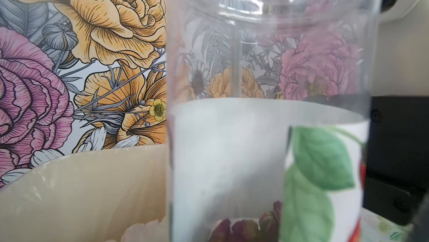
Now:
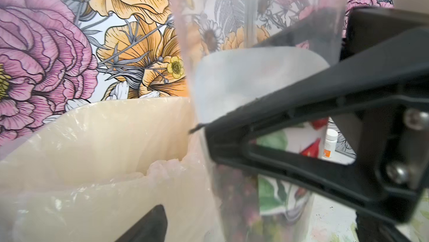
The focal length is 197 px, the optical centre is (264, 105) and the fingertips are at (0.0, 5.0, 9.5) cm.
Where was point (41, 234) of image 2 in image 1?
out of view
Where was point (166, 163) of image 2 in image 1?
[144, 227]
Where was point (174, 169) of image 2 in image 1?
[152, 234]
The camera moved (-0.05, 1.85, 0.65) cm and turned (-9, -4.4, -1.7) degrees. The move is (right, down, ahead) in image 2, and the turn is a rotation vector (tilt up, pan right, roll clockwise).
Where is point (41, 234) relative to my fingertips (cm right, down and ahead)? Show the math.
In image 1: out of view, so can't triangulate
Estimated depth ≈ 17.6 cm
Right of the camera ≈ -19.9 cm
Down from the camera ≈ 10.9 cm
From the fingertips = (right, down, depth) − fingertips = (-19.9, 10.9, 17.6) − (0.0, 5.0, 9.5) = (-19.9, 5.9, 8.1) cm
Between the fingers? no
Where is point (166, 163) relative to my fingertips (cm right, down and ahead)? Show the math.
In image 1: (144, 227)
Lens distortion: small, but non-square pixels can throw off triangulation
Estimated depth ≈ 21.4 cm
Right of the camera ≈ -10.5 cm
Down from the camera ≈ 5.9 cm
From the fingertips = (right, down, depth) − fingertips = (-10.5, 5.9, 21.4) − (0.0, 5.0, 9.5) = (-10.5, 0.9, 11.9) cm
Between the fingers? no
